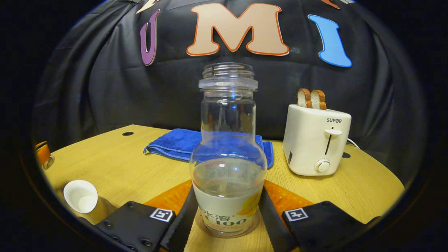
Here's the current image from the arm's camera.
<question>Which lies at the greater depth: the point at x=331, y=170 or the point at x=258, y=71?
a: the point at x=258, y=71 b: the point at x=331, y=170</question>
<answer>a: the point at x=258, y=71</answer>
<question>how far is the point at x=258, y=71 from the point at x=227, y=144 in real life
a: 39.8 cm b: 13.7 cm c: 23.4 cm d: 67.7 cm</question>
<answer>a: 39.8 cm</answer>
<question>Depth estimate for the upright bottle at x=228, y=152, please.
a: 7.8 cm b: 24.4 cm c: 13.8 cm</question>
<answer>a: 7.8 cm</answer>
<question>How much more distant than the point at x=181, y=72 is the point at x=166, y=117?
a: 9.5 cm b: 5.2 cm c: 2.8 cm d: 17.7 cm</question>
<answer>a: 9.5 cm</answer>
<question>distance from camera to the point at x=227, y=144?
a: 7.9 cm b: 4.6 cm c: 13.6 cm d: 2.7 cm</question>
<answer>a: 7.9 cm</answer>
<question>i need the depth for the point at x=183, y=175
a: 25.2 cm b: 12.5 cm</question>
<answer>a: 25.2 cm</answer>
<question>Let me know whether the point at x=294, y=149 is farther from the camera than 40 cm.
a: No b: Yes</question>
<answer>a: No</answer>
